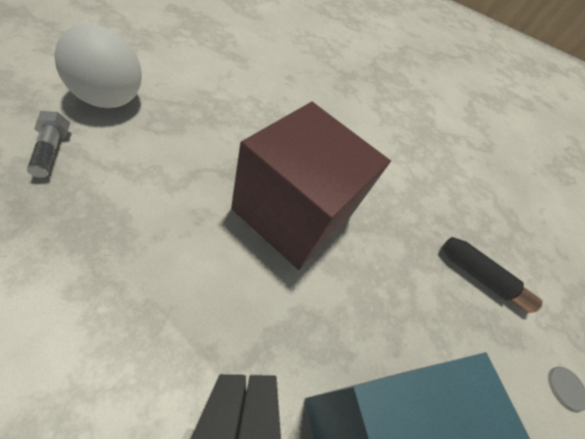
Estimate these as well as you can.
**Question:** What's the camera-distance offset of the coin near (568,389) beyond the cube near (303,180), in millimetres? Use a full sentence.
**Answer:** Behind the cube near (303,180), at a greater camera distance, sits the coin near (568,389), by 31 millimetres.

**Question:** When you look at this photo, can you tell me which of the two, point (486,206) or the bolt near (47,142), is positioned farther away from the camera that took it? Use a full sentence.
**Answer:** In this photo, of point (486,206) and the bolt near (47,142), the more distant one is point (486,206).

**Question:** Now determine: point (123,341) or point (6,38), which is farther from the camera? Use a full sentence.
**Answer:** Given point (123,341) and point (6,38), the farther one from the lens is point (6,38).

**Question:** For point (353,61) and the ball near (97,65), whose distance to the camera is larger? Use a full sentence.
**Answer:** Of point (353,61) and the ball near (97,65), the more distant from the viewpoint is point (353,61).

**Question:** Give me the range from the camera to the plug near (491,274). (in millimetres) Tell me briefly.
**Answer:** The plug near (491,274) sits 164 millimetres from the camera.

